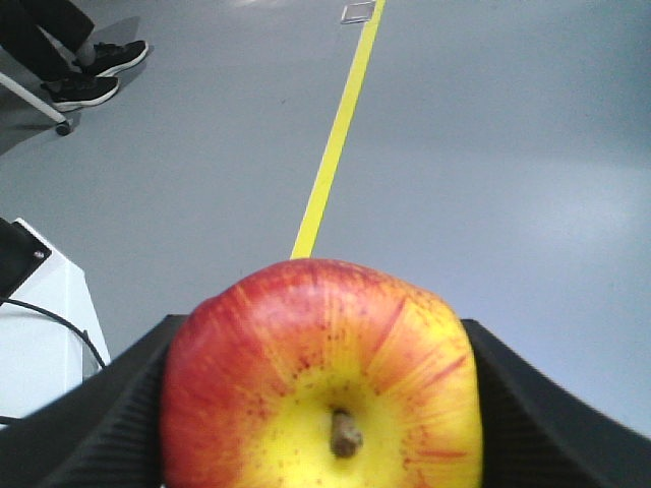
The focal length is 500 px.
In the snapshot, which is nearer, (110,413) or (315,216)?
(110,413)

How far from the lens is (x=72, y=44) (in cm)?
213.0

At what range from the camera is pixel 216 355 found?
0.311ft

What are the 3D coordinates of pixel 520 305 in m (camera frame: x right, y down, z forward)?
(0.445, 0.179, 1.161)

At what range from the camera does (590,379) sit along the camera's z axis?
103.2 centimetres

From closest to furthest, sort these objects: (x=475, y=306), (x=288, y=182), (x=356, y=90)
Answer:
(x=475, y=306) < (x=288, y=182) < (x=356, y=90)

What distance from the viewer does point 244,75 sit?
198.8 cm

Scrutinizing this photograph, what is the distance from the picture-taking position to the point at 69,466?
0.07 metres

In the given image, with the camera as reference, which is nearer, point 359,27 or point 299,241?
point 299,241

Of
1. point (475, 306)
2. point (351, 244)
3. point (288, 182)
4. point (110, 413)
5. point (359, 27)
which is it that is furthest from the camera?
point (359, 27)

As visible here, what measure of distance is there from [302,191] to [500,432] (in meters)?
1.48

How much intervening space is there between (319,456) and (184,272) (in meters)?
1.48

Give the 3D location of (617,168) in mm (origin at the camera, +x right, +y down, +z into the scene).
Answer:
(738, -151, 1284)

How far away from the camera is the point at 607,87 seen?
4.706 feet

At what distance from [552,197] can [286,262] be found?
52.03 inches

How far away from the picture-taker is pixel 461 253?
128.0 centimetres

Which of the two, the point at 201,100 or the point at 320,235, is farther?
the point at 201,100

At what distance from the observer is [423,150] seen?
4.944ft

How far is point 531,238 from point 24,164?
6.486 feet

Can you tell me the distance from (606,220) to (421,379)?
1.30m

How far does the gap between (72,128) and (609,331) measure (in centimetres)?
206.9

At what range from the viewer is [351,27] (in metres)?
1.96

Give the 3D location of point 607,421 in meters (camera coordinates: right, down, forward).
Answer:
(0.046, 0.032, 0.083)
